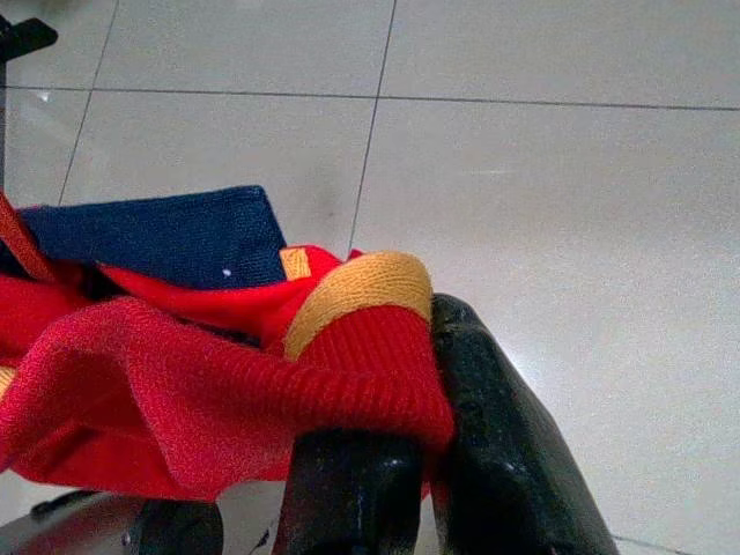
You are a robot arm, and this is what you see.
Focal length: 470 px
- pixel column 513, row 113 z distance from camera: 69.2 centimetres
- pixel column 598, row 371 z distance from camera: 59.3 centimetres
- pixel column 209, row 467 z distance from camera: 7.3 centimetres
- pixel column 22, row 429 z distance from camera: 9.1 centimetres
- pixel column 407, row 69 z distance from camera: 74.6 centimetres
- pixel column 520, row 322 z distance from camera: 62.4 centimetres
